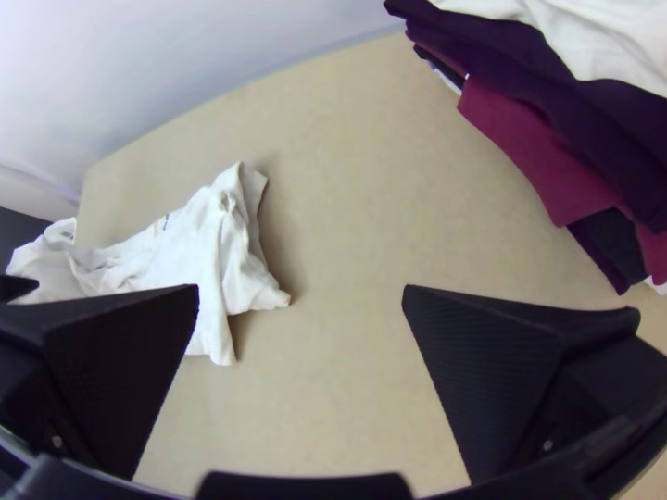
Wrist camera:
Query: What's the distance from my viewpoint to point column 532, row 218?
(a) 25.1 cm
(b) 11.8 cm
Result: (a) 25.1 cm
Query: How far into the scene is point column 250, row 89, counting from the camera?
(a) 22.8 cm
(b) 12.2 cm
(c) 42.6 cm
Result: (c) 42.6 cm
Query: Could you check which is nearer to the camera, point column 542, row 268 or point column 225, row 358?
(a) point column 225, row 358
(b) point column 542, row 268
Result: (b) point column 542, row 268
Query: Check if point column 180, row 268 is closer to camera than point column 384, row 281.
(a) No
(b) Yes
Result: (a) No
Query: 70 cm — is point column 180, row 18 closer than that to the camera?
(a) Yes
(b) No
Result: (a) Yes
